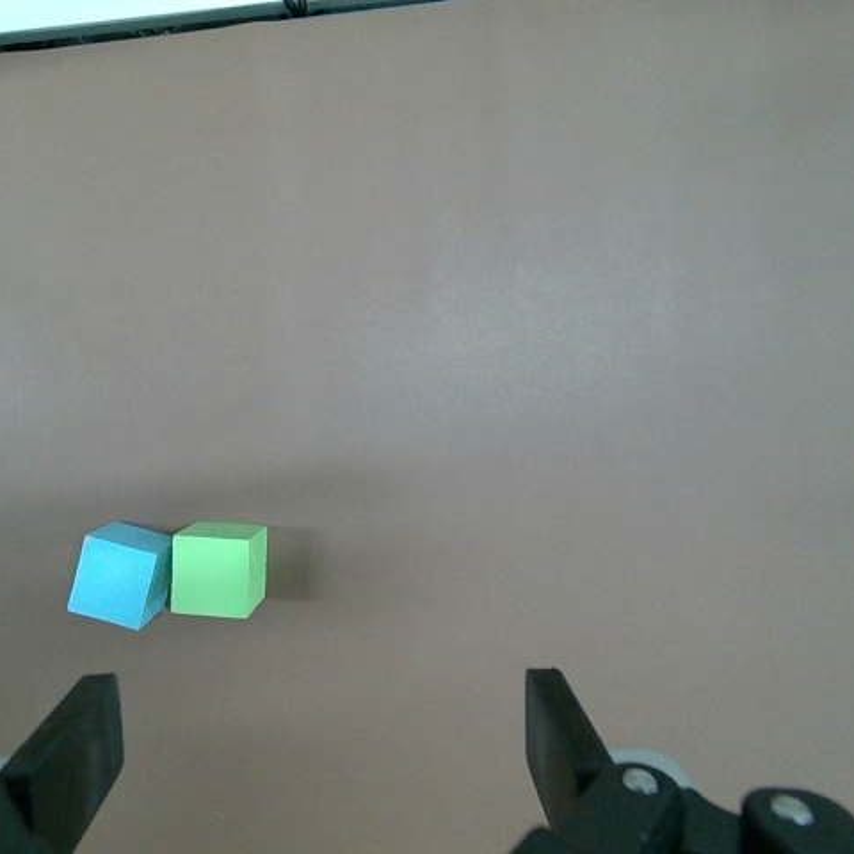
> Suppose the image is mirrored across its vertical midline. Is the green block located at [217, 555] then right or left of centre?
right
> Sorting the image centre and the green block located at [217, 555] by x ascending, which comes first, the object or the centre?
the object
> If this photo were printed and then turned round through a full circle, which side would the blue block located at [123, 577] be on, right or left?
left
